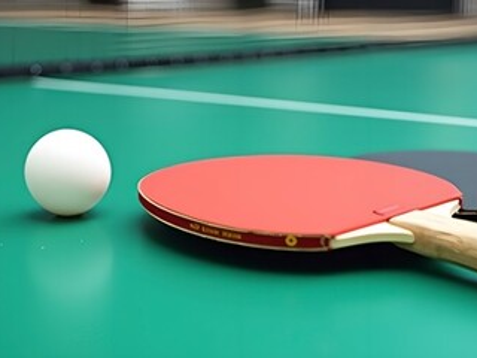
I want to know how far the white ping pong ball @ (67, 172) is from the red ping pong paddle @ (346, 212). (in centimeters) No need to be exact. About 15 cm apart.
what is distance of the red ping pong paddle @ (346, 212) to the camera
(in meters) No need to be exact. Somewhere near 0.83 m.
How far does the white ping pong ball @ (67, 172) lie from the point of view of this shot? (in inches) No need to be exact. Around 35 in.
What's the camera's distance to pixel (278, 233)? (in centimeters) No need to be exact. Around 81 cm.
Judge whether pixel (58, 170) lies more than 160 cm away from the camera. No.
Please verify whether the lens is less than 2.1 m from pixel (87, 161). Yes.
